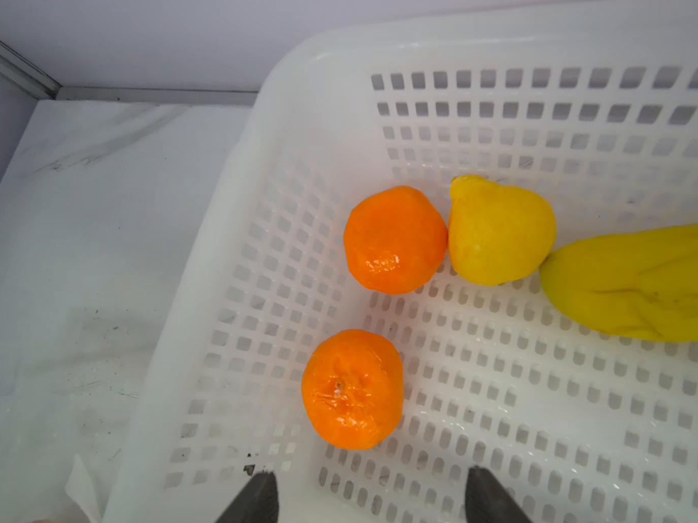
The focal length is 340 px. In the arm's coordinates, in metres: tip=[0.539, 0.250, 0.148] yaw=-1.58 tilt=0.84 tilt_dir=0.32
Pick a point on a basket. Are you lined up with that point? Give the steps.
Basket: at (182, 342)
Going straight down, the gripper lands at: (433, 448)
Error right in the picture ≈ -0.094 m
Error up in the picture ≈ 0.048 m
Picture right, in the arm's axes = (cos(yaw), sin(yaw)) = (cos(-1.58), sin(-1.58)) = (-0.009, -1.000)
Picture up, in the arm's axes = (-sin(yaw), cos(yaw)) = (1.000, -0.009)
Move = error right × picture right + error up × picture up = -0.094 × (-0.009, -1.000) + 0.048 × (1.000, -0.009) = (0.049, 0.094) m
New position = tip + move = (0.539, 0.250) + (0.049, 0.094) = (0.588, 0.344) m
Length of the move = √(0.049² + 0.094²) = 0.106 m
Lined up (within 0.02 m)? 0.106 ≥ 0.02, so no
